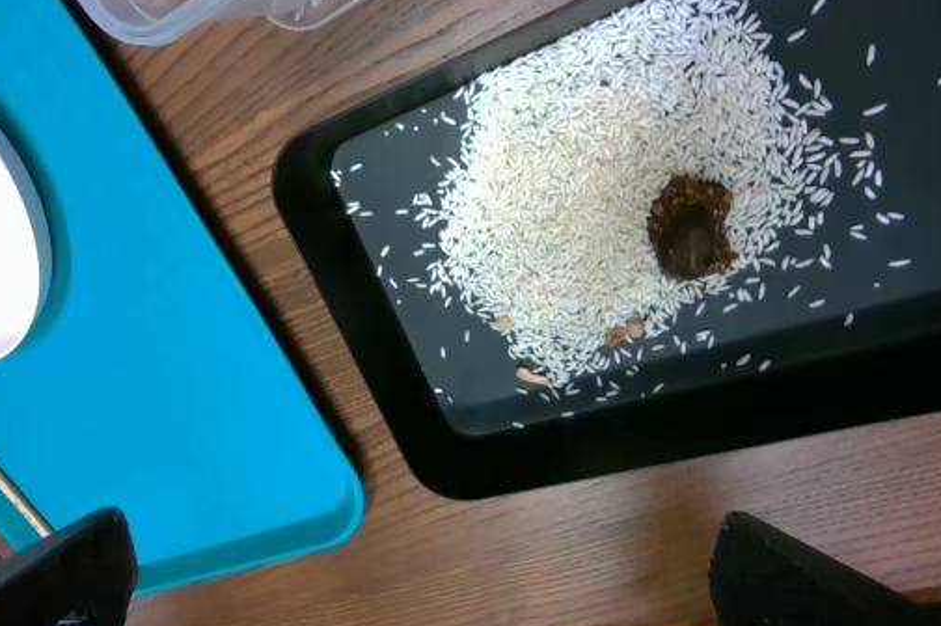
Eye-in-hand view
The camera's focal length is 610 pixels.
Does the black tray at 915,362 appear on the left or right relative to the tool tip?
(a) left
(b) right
(b) right
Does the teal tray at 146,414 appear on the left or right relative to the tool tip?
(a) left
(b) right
(a) left
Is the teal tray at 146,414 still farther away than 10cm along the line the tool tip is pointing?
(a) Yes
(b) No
(a) Yes
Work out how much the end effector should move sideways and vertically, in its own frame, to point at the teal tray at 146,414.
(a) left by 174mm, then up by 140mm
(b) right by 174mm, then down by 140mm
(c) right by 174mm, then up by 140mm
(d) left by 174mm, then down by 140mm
(d) left by 174mm, then down by 140mm
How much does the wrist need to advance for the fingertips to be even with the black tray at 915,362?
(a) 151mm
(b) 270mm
(a) 151mm
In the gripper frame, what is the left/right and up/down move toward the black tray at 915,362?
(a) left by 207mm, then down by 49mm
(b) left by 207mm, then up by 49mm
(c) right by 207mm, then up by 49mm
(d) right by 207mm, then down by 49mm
(d) right by 207mm, then down by 49mm
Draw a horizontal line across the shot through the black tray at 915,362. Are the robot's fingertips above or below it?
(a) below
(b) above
(a) below
